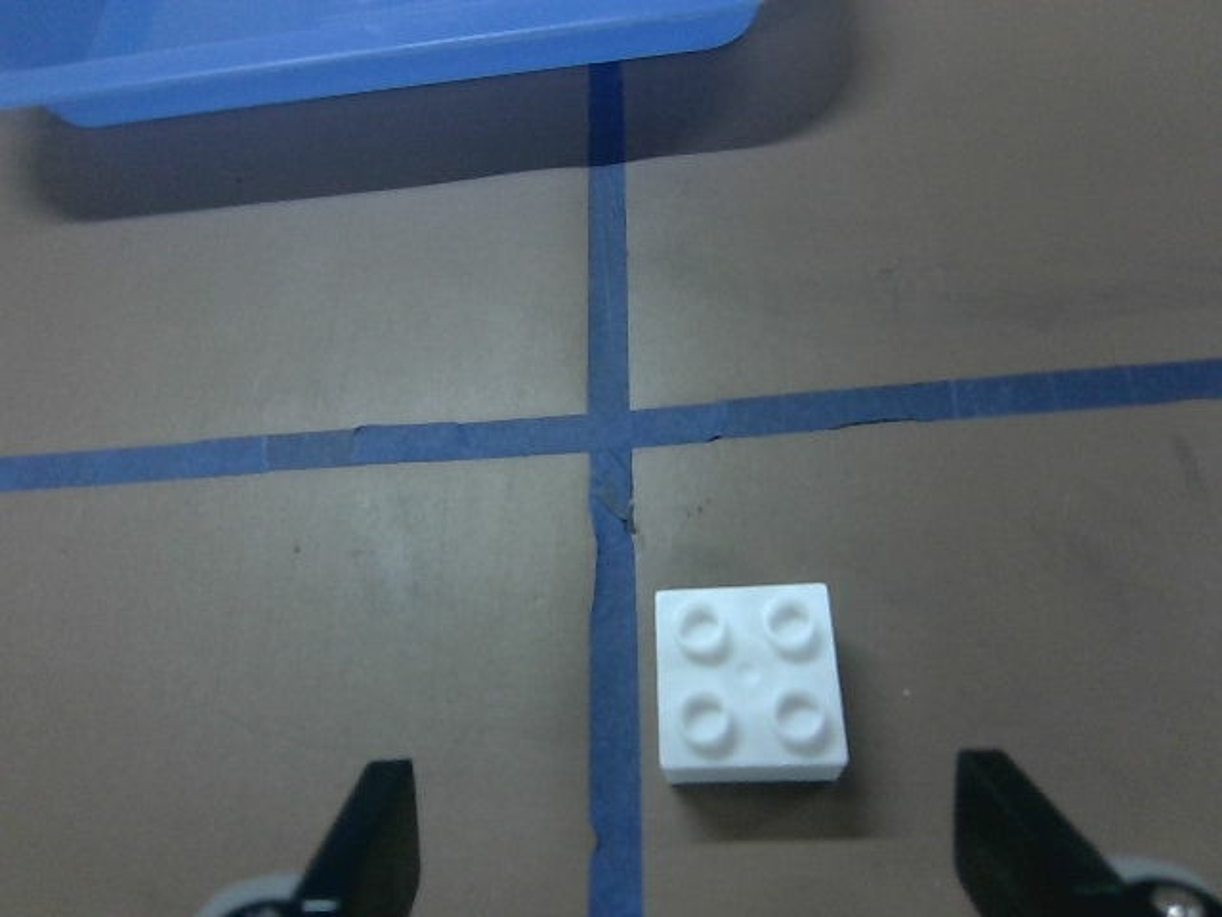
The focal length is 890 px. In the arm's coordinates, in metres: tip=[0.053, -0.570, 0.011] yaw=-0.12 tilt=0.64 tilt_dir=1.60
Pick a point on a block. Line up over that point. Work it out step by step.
Block: pixel (749, 682)
Where the gripper would land: (680, 778)
Error right in the image ≈ 0.013 m
Error up in the image ≈ 0.014 m
Image right, in the arm's axes = (cos(yaw), sin(yaw)) = (cos(-0.12), sin(-0.12)) = (0.993, -0.120)
Image up, in the arm's axes = (-sin(yaw), cos(yaw)) = (0.120, 0.993)
Move = error right × image right + error up × image up = 0.013 × (0.993, -0.120) + 0.014 × (0.120, 0.993) = (0.015, 0.012) m
Target = tip + move = (0.053, -0.570) + (0.015, 0.012) = (0.068, -0.558) m
Length of the move = √(0.015² + 0.012²) = 0.019 m
Lined up before the move (within 0.02 m)? 0.019 < 0.02, so yes
